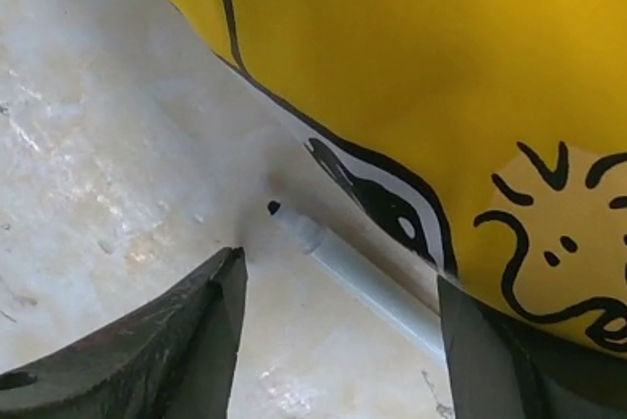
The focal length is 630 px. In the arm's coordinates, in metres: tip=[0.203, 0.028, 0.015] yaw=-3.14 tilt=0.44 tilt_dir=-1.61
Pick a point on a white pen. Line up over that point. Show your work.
White pen: at (382, 293)
Going straight down, the gripper lands at: (343, 246)
Gap right in the image: about 0.010 m
Gap up in the image: about -0.015 m
Image right, in the arm's axes = (cos(yaw), sin(yaw)) = (cos(-3.14), sin(-3.14)) = (-1.000, -0.002)
Image up, in the arm's axes = (-sin(yaw), cos(yaw)) = (0.002, -1.000)
Move = gap right * image right + gap up * image up = 0.010 * (-1.000, -0.002) + (-0.015) * (0.002, -1.000) = (-0.010, 0.015) m
New position = tip + move = (0.203, 0.028) + (-0.010, 0.015) = (0.193, 0.043) m
Distance to move = sqrt((-0.010)^2 + 0.015^2) = 0.018 m
Lined up to begin with (within 0.02 m)? 0.018 < 0.02, so yes
